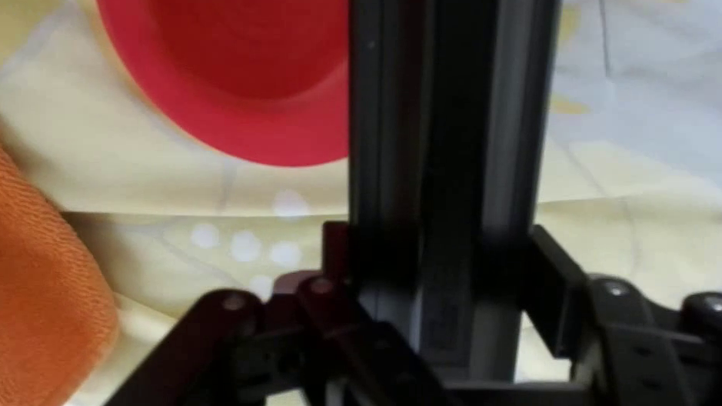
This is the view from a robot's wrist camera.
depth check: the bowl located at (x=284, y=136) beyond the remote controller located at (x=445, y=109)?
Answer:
Yes
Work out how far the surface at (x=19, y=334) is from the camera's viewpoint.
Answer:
The depth is 21 centimeters.
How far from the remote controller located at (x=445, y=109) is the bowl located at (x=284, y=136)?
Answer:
10 centimeters or so.
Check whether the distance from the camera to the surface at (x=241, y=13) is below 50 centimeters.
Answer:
Yes
